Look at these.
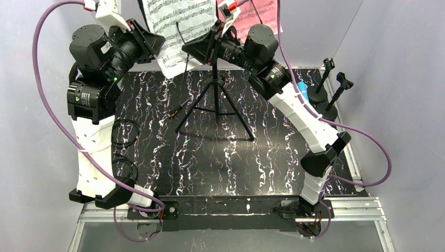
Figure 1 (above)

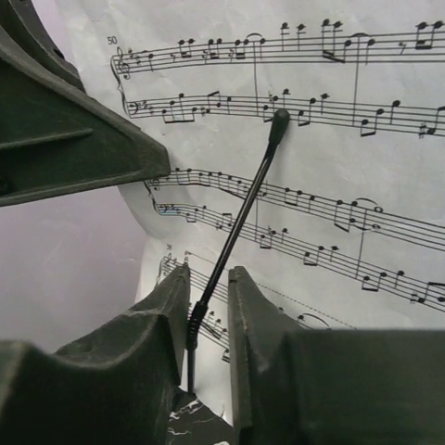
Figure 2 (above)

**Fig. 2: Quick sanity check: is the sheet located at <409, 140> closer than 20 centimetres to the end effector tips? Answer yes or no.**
Yes

